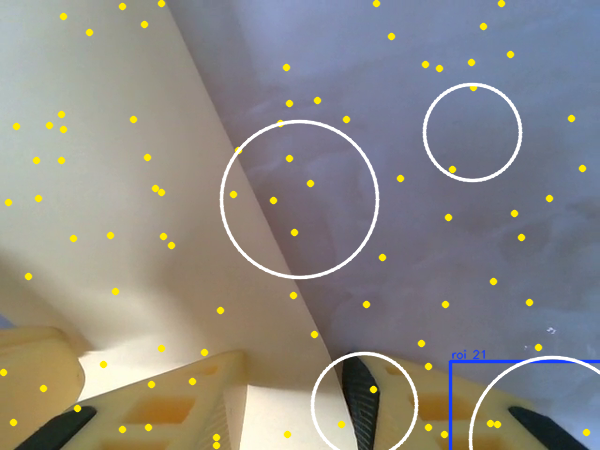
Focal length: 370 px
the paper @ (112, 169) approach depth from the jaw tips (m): 0.021
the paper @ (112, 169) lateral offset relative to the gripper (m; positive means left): 0.048
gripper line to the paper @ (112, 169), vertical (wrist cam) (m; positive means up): 0.046
